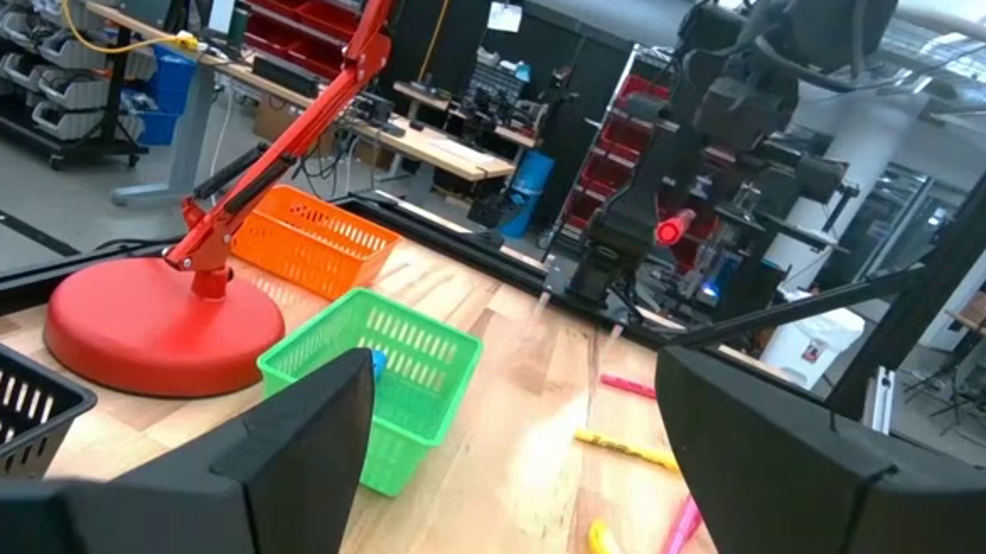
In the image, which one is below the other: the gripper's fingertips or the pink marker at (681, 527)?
the pink marker at (681, 527)

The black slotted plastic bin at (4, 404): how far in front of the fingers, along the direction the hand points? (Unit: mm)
117 mm

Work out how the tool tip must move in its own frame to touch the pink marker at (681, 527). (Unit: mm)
145 mm right, 255 mm down, 221 mm forward

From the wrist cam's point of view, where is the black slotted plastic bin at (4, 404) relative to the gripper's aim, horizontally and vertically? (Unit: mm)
226 mm left, 83 mm down

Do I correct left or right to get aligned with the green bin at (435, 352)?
left

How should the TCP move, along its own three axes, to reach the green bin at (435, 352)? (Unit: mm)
40 mm left, 148 mm down, 296 mm forward

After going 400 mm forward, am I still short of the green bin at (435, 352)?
no

